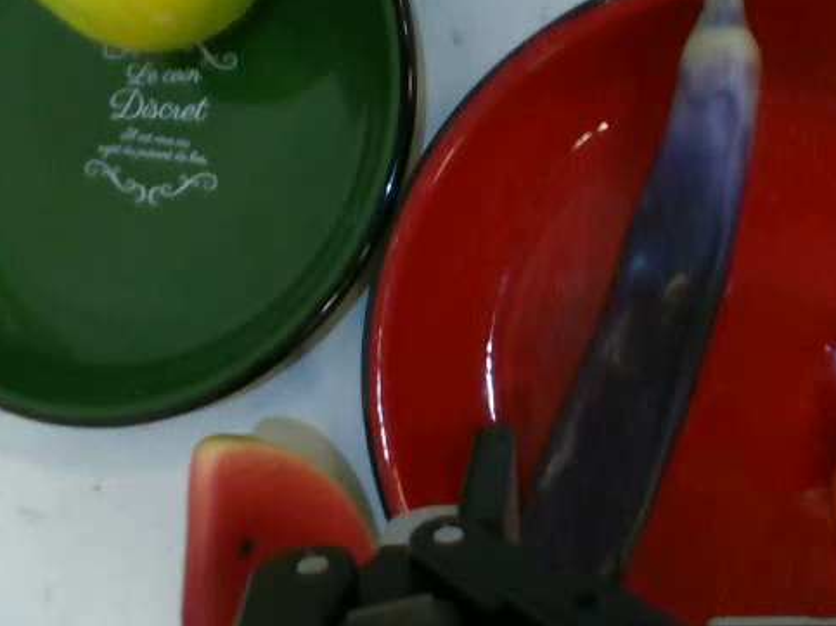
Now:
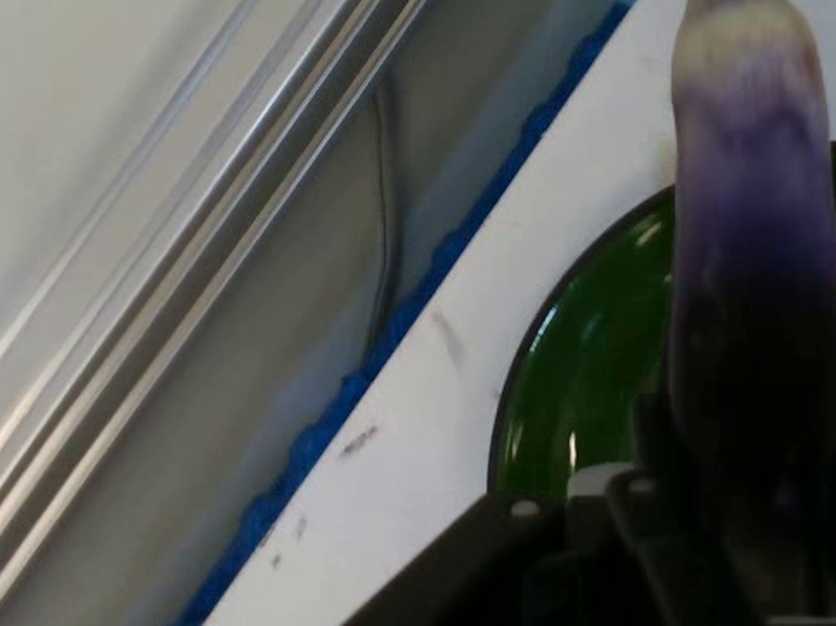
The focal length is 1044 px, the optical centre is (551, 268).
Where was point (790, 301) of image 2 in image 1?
out of view
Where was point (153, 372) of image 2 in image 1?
out of view
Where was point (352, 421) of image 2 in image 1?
out of view
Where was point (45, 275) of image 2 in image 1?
out of view
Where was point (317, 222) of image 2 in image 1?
out of view
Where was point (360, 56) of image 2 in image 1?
out of view
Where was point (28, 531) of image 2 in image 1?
out of view
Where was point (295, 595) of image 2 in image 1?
out of view
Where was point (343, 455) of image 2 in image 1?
out of view
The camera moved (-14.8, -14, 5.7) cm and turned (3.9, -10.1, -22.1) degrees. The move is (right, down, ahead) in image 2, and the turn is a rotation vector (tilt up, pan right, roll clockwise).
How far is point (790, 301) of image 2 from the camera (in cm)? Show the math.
Match in image 1: out of view, so can't triangulate
Depth by eye ≈ 14.6 cm
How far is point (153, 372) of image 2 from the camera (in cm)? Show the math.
Match in image 1: out of view, so can't triangulate
Depth by eye ≈ 49.3 cm
